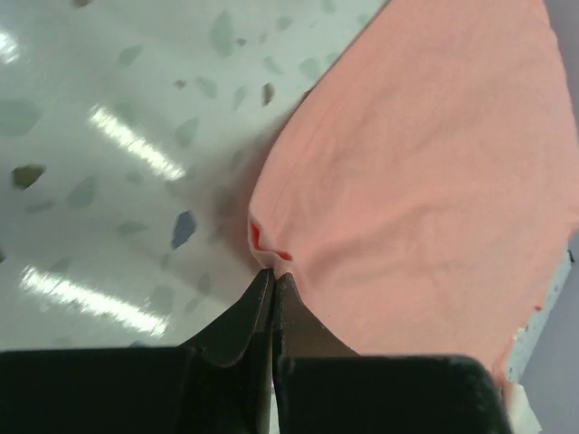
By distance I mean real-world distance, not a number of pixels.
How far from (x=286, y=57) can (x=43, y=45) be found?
118 millimetres

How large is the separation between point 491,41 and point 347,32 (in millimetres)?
168

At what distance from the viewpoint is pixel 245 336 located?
8.0cm

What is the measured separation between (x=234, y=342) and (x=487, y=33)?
34.9 cm

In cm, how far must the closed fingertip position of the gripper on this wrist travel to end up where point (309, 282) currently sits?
7.5

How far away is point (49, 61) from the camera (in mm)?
139

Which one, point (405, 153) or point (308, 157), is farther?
point (405, 153)

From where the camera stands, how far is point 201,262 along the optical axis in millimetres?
202

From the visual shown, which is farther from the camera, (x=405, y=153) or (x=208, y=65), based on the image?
(x=405, y=153)

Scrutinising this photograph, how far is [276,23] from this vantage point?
0.195 m

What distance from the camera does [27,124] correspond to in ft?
0.457

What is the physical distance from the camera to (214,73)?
0.181 m

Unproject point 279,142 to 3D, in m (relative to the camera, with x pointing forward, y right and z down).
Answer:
(0.207, -0.010, -0.046)

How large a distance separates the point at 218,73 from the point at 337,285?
14.7 centimetres

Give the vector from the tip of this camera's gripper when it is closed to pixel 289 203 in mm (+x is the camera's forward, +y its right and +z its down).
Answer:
(62, 4, -34)

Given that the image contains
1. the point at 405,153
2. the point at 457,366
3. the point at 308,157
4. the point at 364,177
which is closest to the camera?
the point at 457,366

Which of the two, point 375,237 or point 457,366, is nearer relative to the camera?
point 457,366

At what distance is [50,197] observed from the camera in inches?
5.89

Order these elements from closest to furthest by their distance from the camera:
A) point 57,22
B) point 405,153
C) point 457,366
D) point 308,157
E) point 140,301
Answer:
point 457,366
point 57,22
point 140,301
point 308,157
point 405,153

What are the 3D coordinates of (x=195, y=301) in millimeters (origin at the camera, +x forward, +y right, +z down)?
(206, -58, 48)

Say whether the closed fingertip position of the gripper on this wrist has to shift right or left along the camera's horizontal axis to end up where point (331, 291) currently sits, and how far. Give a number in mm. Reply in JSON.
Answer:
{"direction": "right", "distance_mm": 32}

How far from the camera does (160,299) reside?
19.3cm

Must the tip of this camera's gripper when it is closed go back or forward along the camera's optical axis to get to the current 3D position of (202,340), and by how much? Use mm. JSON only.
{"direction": "back", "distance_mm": 71}

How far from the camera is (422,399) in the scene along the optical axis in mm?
31

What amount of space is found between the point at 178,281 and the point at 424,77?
0.755 feet

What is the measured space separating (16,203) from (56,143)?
29 millimetres

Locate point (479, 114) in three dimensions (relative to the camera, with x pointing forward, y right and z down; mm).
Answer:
(313, 165, -95)
